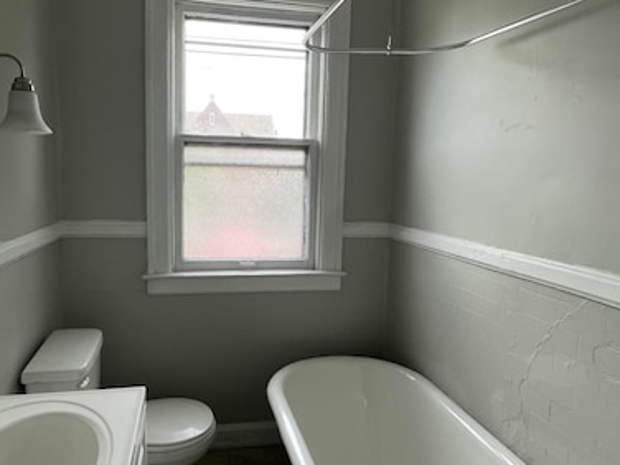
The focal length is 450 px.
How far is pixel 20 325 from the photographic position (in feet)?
4.87

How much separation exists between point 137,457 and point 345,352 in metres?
1.50

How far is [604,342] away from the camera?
50.8 inches

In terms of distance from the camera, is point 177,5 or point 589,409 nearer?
point 589,409

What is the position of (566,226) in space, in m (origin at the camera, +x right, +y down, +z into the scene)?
(0.74, -0.02, 1.40)

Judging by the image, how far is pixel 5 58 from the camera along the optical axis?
52.6 inches

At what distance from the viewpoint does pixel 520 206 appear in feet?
5.18

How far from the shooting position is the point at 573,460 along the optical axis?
137 centimetres

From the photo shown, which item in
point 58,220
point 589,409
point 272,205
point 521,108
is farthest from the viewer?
point 272,205

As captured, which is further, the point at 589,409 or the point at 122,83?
the point at 122,83

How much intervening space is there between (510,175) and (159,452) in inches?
63.1

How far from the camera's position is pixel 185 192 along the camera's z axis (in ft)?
7.14

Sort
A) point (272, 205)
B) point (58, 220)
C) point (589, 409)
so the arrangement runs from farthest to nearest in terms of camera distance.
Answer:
1. point (272, 205)
2. point (58, 220)
3. point (589, 409)

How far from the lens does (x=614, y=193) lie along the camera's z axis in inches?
49.4

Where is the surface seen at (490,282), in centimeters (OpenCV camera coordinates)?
(64, 18, 172)

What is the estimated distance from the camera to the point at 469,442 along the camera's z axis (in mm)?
1670

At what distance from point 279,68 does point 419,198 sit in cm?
95

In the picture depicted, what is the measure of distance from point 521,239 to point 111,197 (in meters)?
1.71

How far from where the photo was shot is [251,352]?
89.2 inches

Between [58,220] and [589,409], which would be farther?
[58,220]

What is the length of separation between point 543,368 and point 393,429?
84 cm

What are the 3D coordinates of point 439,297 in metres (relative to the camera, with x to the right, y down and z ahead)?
(0.55, 0.28, 2.03)

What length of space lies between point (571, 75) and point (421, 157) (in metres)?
0.83
